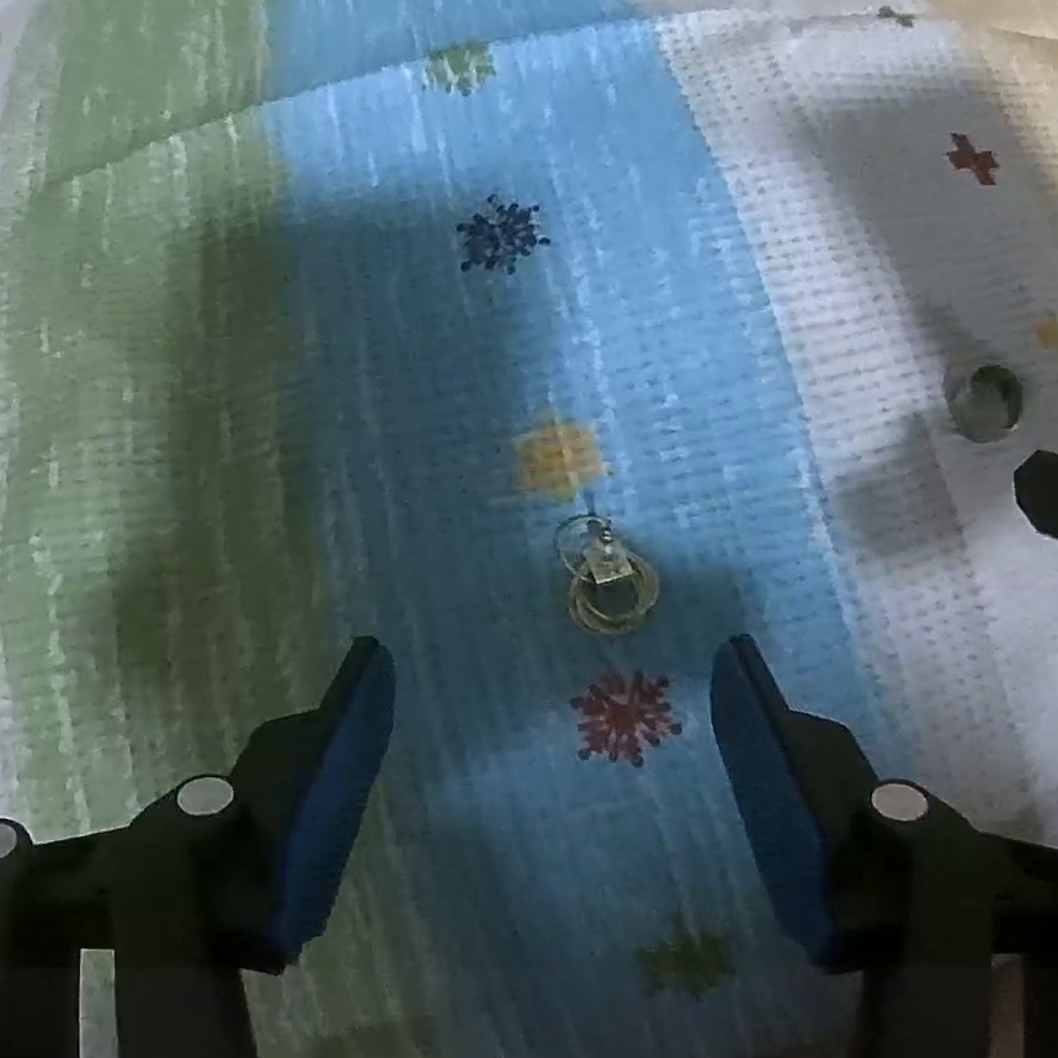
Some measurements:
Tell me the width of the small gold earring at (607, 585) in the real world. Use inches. The small gold earring at (607, 585): about 0.7 in.
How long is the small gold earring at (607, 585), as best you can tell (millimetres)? Roughly 26 mm at its longest.
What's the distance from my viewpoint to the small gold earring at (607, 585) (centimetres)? I'd estimate 16.0 cm.
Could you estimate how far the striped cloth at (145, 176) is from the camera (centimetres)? The camera is 18.7 cm from the striped cloth at (145, 176).
